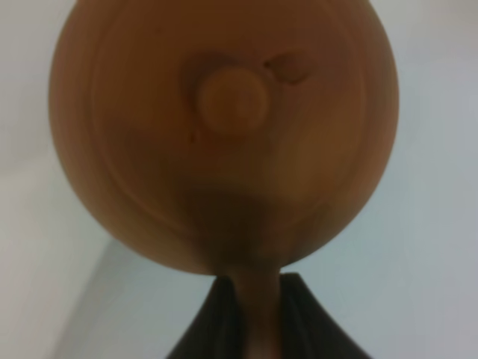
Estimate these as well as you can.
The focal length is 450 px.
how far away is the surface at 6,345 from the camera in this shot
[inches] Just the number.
11.2

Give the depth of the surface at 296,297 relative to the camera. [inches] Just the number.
4.0

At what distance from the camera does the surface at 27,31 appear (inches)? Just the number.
7.1

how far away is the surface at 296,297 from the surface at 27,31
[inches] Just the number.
5.9

